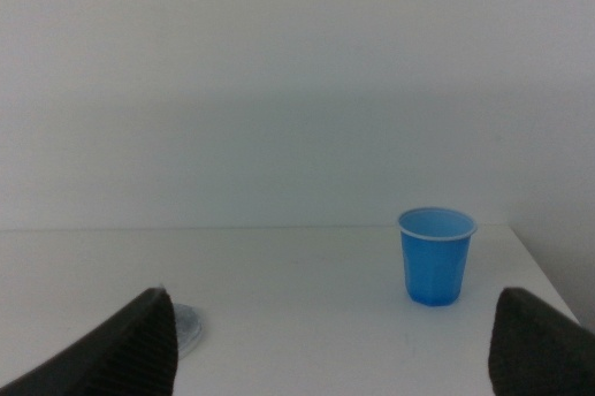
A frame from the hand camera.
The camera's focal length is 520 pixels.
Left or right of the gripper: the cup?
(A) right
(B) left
A
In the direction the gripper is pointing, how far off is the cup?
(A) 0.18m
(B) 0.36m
B
